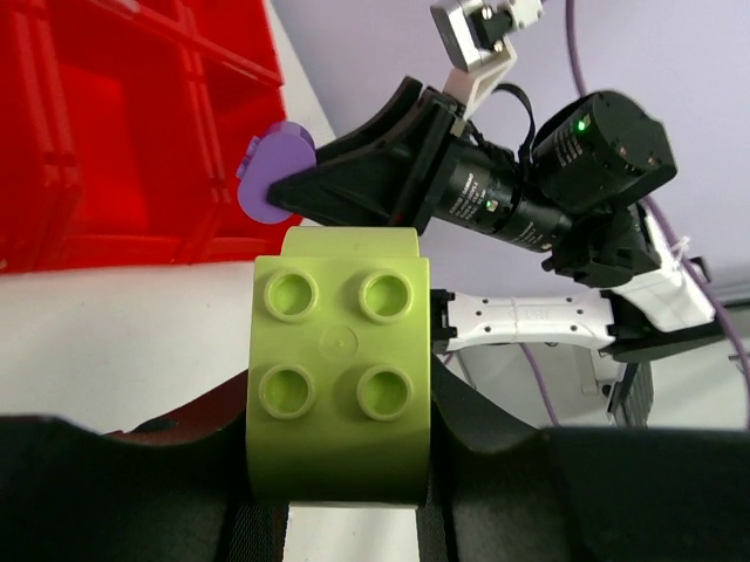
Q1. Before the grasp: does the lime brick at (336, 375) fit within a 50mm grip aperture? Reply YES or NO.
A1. YES

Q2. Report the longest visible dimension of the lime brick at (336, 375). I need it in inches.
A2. 2.3in

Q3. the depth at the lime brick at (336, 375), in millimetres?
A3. 84mm

